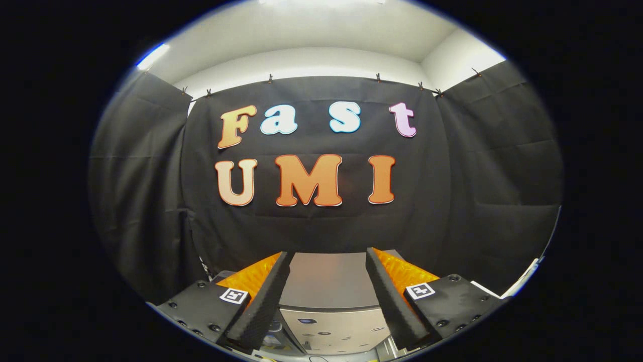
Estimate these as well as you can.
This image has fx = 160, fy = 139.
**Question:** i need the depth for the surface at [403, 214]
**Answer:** It's 964 mm away.

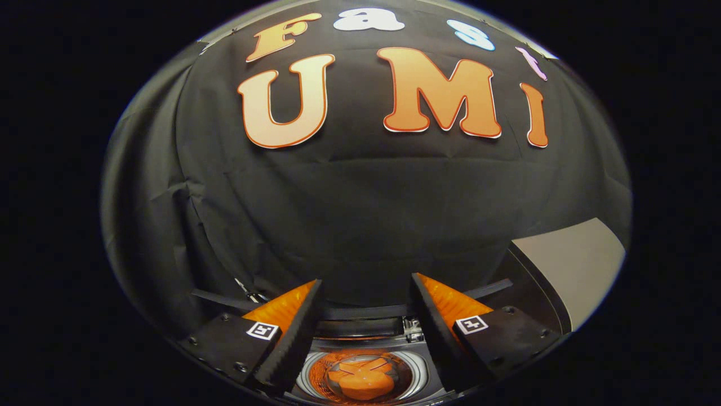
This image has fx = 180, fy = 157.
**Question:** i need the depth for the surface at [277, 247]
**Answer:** It's 613 mm away.

